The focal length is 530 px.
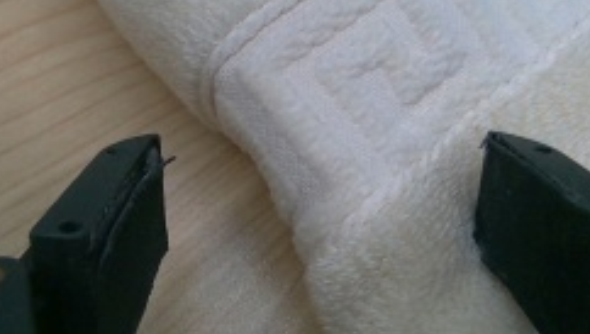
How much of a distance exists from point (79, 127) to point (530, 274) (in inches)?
4.39

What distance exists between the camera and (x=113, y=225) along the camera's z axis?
0.074 meters

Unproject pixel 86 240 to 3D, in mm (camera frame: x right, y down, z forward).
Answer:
(-26, 9, 66)

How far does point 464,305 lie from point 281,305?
4.6 cm

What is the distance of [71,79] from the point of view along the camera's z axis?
14.5 centimetres

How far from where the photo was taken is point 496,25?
119 mm

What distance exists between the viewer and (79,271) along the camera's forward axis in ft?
0.216

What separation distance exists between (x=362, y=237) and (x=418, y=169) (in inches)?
0.70

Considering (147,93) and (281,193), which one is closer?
(281,193)

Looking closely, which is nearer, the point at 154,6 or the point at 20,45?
the point at 154,6

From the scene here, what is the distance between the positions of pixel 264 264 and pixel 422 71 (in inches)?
2.22

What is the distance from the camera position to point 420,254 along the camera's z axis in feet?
0.289

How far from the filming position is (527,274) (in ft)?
0.273

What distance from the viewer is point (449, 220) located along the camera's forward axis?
0.092 meters

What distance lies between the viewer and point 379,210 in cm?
9.6

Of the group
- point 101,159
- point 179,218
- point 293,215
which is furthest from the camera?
point 179,218

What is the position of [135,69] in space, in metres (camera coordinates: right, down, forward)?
(-0.046, -0.028, 0.148)
